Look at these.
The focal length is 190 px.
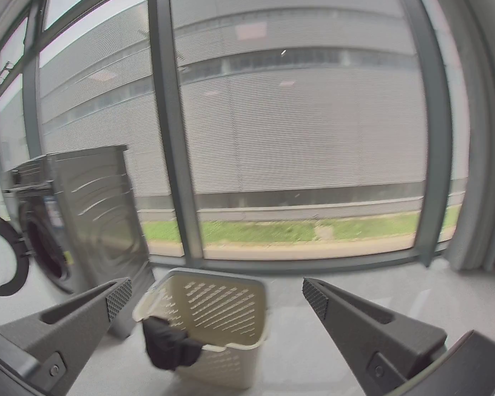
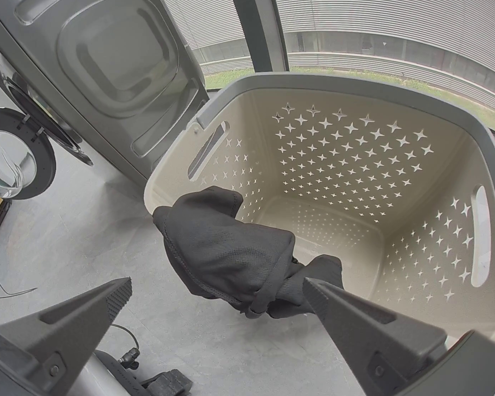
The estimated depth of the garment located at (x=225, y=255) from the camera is 14.9 centimetres.
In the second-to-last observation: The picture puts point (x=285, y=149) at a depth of 92.6 centimetres.
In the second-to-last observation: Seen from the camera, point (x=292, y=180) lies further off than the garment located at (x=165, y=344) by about 59.7 centimetres.
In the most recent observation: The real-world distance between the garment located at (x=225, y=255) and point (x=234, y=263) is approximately 1.0 centimetres.
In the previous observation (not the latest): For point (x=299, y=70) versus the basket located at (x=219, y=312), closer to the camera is the basket located at (x=219, y=312).
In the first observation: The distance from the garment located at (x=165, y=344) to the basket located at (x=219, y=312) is 31.8 centimetres.
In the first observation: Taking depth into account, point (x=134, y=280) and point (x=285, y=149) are 97.8 centimetres apart.
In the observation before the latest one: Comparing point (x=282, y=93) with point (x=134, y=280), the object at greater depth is point (x=282, y=93).
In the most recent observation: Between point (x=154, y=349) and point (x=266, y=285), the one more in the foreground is point (x=266, y=285).
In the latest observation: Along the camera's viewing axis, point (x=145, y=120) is 37.8 centimetres out.
